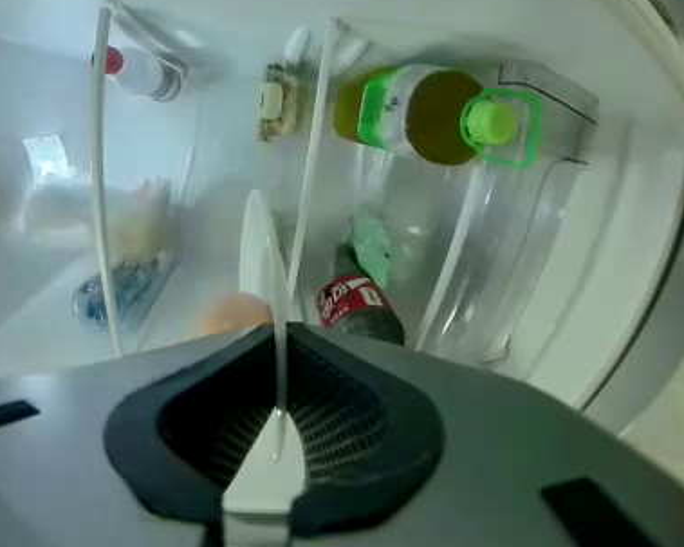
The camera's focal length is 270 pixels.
* **depth at point (x=62, y=365) (metres):** 0.242
* **more distant: point (x=504, y=138) or point (x=480, y=275):** point (x=480, y=275)
* **more remote of point (x=277, y=170) and point (x=511, y=352):** point (x=277, y=170)
* **est. distance point (x=277, y=170) to point (x=511, y=352) (metres):** 0.476
